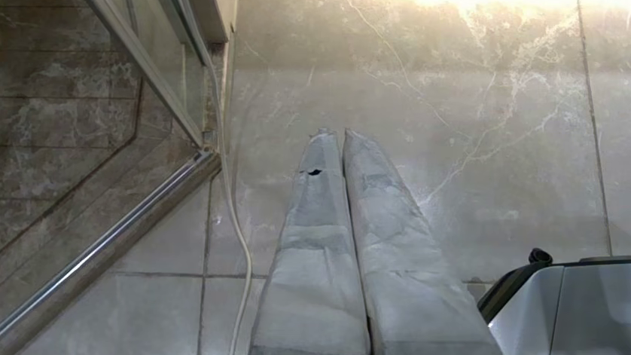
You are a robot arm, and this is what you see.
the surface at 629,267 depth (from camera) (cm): 47
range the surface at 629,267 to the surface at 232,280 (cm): 46
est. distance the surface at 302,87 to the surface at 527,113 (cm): 34
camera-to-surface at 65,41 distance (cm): 75
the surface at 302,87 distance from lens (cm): 76
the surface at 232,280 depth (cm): 68
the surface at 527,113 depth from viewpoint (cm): 76
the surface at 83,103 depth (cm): 73
